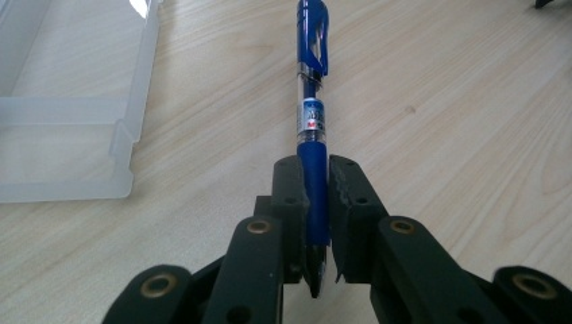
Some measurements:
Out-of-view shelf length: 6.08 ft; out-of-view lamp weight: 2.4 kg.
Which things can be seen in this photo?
A blue pen, a translucent plastic container, black gripper jaws and a light wood-grain surface are in view, plus a bit of something dark at the top right.
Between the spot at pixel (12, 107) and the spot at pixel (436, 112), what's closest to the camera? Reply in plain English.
Should be the spot at pixel (12, 107).
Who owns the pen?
The photo can't show who owns the pen.
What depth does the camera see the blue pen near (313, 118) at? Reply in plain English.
115 millimetres or so.
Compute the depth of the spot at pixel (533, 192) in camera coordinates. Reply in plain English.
That's 157 millimetres.
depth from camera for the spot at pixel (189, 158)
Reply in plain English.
The depth is 146 millimetres.
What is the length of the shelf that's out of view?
The out-of-view shelf is 6.08 ft long.
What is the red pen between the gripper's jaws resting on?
The pen is blue, not red; it's over a light wood-grain surface.
